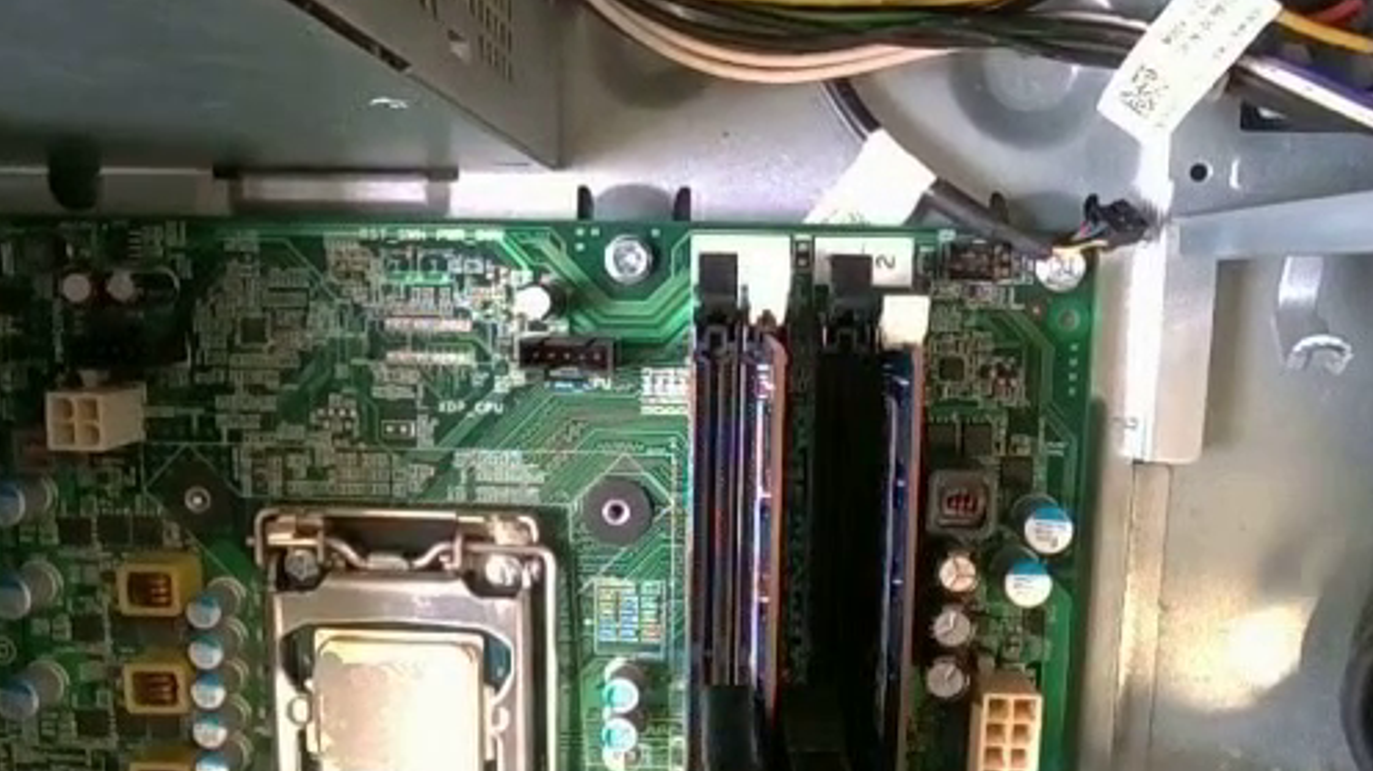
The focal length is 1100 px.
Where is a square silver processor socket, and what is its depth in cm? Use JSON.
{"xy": [396, 730], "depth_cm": 19.4}
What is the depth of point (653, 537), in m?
0.191
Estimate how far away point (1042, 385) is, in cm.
18.5
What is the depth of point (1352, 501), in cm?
20.2
